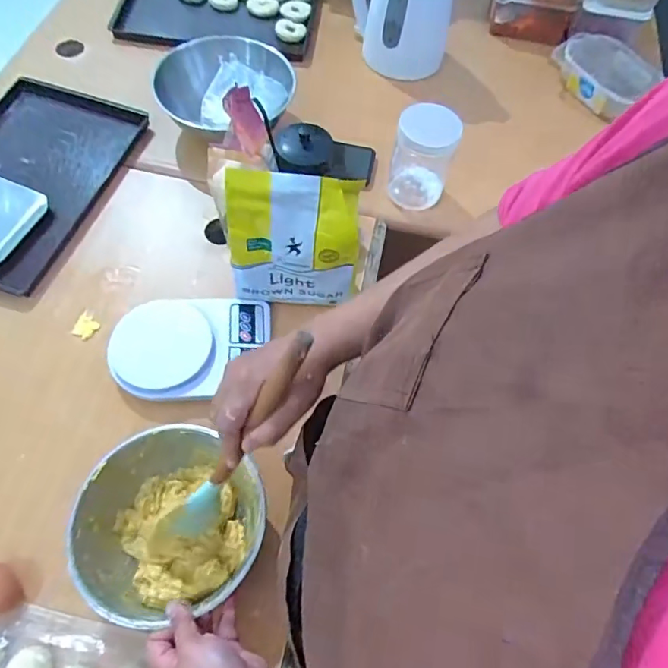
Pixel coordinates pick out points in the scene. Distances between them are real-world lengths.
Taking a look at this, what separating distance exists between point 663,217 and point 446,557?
0.513ft

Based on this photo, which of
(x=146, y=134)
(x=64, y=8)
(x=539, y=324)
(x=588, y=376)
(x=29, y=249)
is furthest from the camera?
(x=64, y=8)

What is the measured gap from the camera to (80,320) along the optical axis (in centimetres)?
67.4

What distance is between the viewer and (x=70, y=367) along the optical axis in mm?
653

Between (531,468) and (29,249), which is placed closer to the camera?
(531,468)

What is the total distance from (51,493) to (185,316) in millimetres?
258

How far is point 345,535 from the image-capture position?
0.862ft

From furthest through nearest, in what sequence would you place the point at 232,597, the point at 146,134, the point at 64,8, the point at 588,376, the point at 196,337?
the point at 64,8, the point at 146,134, the point at 196,337, the point at 232,597, the point at 588,376

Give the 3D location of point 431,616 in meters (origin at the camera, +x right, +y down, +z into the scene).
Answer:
(0.037, 0.108, 0.192)

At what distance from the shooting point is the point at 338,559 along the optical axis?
26.3cm

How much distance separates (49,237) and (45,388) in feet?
0.79

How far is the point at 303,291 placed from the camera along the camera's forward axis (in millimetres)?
673

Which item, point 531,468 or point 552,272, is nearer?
point 531,468

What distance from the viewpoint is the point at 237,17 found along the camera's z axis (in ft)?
3.34

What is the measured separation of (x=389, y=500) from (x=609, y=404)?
0.11 m

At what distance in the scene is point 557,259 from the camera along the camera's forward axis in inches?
8.58

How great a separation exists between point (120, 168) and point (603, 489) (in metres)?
0.83

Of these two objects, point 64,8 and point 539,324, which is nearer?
point 539,324

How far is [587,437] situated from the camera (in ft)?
0.60

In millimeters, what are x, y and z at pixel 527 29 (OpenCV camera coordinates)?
(405, -635, 1052)

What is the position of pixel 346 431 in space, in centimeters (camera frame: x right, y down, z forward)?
(0.7, 5.7, 29.5)

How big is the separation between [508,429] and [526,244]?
0.287ft

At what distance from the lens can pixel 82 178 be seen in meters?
0.79
